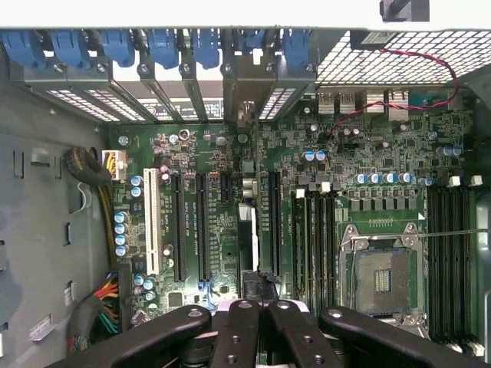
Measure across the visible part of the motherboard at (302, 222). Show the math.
True size ≈ 31.1 cm
Endpoints: (116, 225), (471, 221)
Size in the image = √((471 - 116)² + (225 - 221)²) = 355 px
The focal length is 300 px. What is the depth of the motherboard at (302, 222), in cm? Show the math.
Distance from the camera = focal length · true size / size in the image = 300 · 31.1 / 355 = 26.3 cm
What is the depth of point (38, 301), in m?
0.164
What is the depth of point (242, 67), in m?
0.150
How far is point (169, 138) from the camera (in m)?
0.257
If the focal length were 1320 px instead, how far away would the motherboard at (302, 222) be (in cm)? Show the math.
Distance from the camera = focal length · true size / size in the image = 1320 · 31.1 / 355 = 115.6 cm
